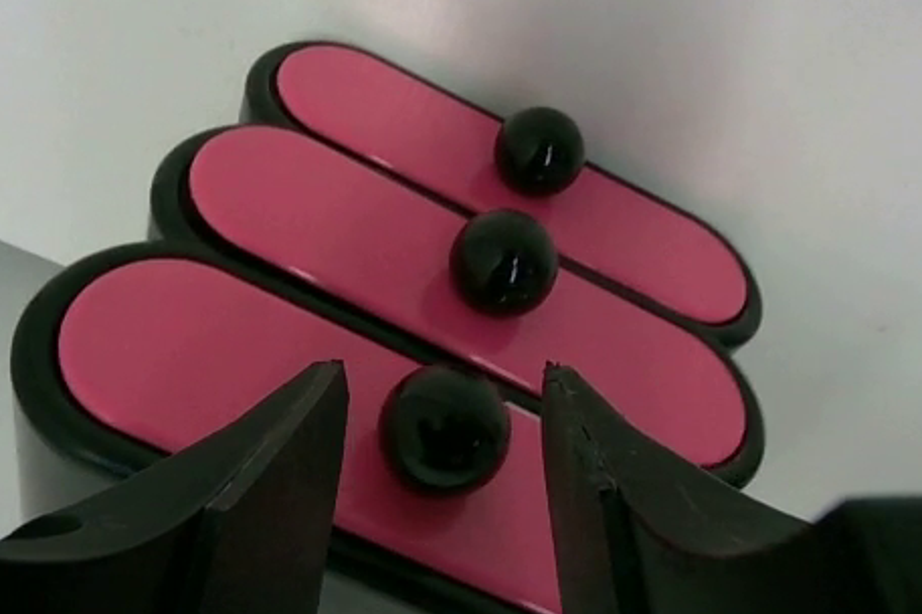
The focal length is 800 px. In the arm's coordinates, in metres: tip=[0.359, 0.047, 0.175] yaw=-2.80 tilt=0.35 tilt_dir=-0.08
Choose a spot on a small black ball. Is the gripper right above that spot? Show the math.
Small black ball: at (538, 152)
Going straight down, the gripper lands at: (602, 29)
Error right in the image ≈ -0.010 m
Error up in the image ≈ -0.025 m
Image right, in the arm's axes = (cos(yaw), sin(yaw)) = (cos(-2.80), sin(-2.80)) = (-0.942, -0.335)
Image up, in the arm's axes = (-sin(yaw), cos(yaw)) = (0.335, -0.942)
Move = error right × image right + error up × image up = -0.010 × (-0.942, -0.335) + (-0.025) × (0.335, -0.942) = (0.001, 0.027) m
Goal = tip + move = (0.359, 0.047) + (0.001, 0.027) = (0.360, 0.074) m
Distance to move = √(0.001² + 0.027²) = 0.027 m
Lined up (within 0.02 m)? 0.027 ≥ 0.02, so no
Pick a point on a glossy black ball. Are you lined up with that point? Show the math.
Glossy black ball: at (445, 421)
Going straight down, the gripper lands at: (602, 29)
Error right in the image ≈ -0.003 m
Error up in the image ≈ -0.026 m
Image right, in the arm's axes = (cos(yaw), sin(yaw)) = (cos(-2.80), sin(-2.80)) = (-0.942, -0.335)
Image up, in the arm's axes = (-sin(yaw), cos(yaw)) = (0.335, -0.942)
Move = error right × image right + error up × image up = -0.003 × (-0.942, -0.335) + (-0.026) × (0.335, -0.942) = (-0.006, 0.025) m
Goal = tip + move = (0.359, 0.047) + (-0.006, 0.025) = (0.353, 0.072) m
Distance to move = √((-0.006)² + 0.025²) = 0.026 m
Lined up (within 0.02 m)? 0.026 ≥ 0.02, so no
